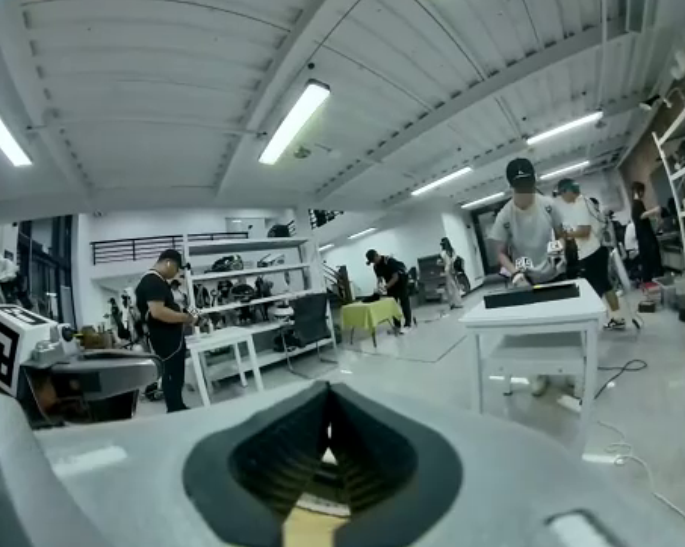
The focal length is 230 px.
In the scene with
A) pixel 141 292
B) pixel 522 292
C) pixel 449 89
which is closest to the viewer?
pixel 522 292

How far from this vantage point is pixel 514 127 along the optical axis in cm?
293.1

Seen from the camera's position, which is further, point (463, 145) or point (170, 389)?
point (463, 145)

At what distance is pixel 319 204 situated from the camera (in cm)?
459.0

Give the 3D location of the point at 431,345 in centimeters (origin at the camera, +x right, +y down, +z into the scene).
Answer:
(124.3, 99.5, 302.8)

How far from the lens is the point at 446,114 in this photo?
7.827 feet

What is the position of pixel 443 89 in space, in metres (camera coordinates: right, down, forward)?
(1.213, -2.124, 2.137)

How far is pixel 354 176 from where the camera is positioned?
372.2 centimetres

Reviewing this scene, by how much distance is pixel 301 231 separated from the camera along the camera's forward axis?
14.009 ft

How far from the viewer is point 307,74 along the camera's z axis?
1.716m

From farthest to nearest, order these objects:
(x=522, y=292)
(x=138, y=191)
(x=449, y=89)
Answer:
(x=138, y=191) → (x=449, y=89) → (x=522, y=292)

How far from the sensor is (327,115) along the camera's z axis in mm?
2360

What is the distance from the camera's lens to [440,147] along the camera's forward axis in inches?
136.74

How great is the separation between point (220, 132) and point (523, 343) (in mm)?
3298

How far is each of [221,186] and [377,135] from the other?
2.408 metres

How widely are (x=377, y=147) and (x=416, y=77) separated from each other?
1339 mm

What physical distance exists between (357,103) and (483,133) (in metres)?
2.332

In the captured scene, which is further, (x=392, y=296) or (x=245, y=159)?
(x=392, y=296)

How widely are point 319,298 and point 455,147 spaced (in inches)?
135.90

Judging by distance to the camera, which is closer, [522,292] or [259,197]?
[522,292]

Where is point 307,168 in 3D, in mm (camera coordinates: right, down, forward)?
(-557, -1731, 3530)

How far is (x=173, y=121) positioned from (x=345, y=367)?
3490mm

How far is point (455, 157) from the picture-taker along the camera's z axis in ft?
12.782
